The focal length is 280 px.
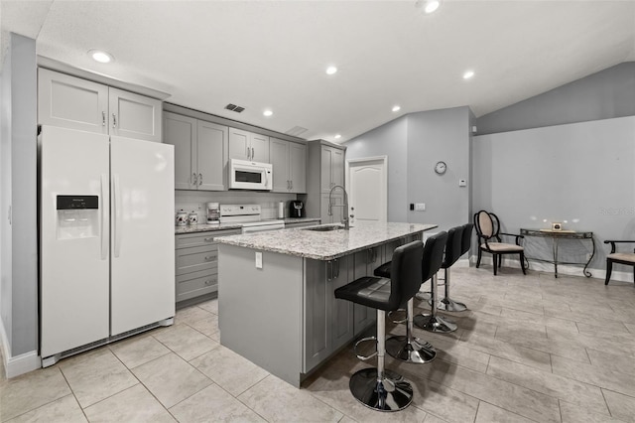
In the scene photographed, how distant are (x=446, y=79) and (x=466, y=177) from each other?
1784 mm

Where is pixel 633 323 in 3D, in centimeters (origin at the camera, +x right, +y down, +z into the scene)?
(319, 113, 285)

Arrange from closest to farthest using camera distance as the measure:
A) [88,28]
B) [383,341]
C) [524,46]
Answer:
1. [383,341]
2. [88,28]
3. [524,46]

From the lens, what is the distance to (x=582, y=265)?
4.68 metres

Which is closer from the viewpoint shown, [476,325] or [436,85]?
[476,325]

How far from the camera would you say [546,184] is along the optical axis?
4930 mm

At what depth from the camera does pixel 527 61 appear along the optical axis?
389 centimetres

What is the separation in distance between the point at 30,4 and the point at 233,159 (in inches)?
98.1

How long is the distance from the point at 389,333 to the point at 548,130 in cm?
477

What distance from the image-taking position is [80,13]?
195 centimetres

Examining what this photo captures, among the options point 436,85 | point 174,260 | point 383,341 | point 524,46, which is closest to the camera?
point 383,341

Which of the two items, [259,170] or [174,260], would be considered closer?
[174,260]

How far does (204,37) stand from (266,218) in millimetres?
3080

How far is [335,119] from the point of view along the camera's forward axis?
4895 millimetres

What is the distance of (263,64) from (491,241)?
5.09 m

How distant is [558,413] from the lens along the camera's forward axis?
1617 millimetres

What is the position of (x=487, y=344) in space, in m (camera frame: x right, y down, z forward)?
(1.46, 1.14, 2.42)

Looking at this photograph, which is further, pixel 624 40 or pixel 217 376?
pixel 624 40

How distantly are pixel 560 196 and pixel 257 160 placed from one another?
517cm

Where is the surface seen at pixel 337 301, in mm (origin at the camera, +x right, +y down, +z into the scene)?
(155, 685, 2152)

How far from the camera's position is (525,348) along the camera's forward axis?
92.8 inches

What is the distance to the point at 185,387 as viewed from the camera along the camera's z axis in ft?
6.03

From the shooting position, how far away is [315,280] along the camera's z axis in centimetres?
187
